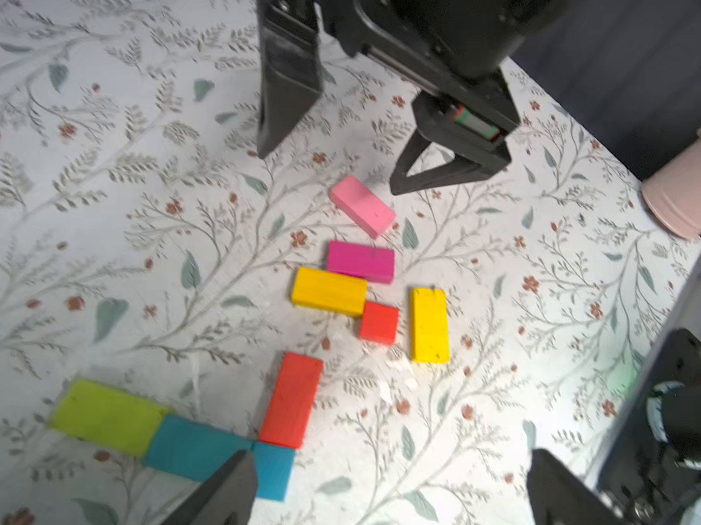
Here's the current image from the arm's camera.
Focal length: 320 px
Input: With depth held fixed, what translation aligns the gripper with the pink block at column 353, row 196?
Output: left by 3.4 cm and up by 2.1 cm
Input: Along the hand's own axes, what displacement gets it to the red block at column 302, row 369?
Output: left by 6.5 cm, down by 7.4 cm and forward by 12.5 cm
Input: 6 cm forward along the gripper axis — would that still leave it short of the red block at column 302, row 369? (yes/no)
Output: yes
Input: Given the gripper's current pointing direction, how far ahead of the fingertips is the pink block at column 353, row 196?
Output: approximately 24.2 cm
